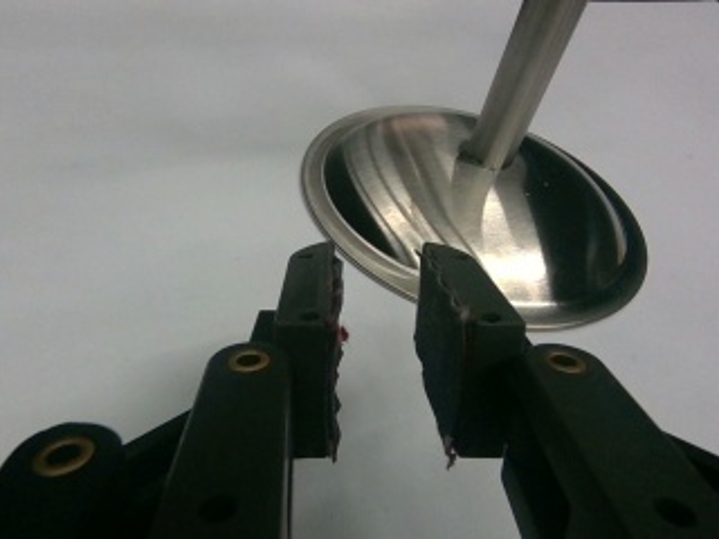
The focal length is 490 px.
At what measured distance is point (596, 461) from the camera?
5.3cm

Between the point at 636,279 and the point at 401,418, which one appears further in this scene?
the point at 636,279

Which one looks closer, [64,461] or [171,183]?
[64,461]

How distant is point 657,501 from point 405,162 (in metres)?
0.18

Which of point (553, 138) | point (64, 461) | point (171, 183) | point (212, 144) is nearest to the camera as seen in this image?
point (64, 461)

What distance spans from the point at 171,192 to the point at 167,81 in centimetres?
9.2

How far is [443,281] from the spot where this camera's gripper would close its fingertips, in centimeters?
2.9

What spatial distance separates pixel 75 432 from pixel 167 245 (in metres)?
0.11

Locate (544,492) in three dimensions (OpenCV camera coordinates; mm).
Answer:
(23, 28, 62)

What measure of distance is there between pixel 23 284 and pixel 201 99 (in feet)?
0.43

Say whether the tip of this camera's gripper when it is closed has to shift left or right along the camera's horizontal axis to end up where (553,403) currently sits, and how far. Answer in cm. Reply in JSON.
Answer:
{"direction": "right", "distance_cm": 2.1}

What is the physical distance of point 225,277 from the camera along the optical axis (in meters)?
0.16

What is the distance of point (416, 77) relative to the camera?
298 millimetres

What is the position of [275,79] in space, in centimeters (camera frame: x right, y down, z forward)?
(-4.6, -10.3, 26.3)

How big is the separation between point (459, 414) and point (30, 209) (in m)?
0.16

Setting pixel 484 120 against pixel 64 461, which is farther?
pixel 484 120

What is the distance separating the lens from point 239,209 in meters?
0.18

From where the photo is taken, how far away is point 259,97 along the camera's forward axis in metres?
0.25

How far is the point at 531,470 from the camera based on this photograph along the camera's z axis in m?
0.07

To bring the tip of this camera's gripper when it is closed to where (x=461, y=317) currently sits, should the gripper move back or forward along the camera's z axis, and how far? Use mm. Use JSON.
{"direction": "back", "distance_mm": 37}

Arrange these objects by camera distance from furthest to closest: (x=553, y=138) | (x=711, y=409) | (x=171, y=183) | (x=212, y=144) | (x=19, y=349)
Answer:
(x=553, y=138), (x=212, y=144), (x=171, y=183), (x=711, y=409), (x=19, y=349)

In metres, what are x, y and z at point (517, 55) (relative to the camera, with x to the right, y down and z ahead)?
(0.054, -0.074, 0.170)

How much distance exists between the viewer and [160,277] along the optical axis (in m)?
0.15

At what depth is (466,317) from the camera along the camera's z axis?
77 mm

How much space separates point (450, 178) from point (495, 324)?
0.15m

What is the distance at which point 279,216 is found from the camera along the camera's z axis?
185 millimetres

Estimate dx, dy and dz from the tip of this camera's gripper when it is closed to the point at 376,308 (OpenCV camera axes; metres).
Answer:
(0.002, 0.005, 0.047)
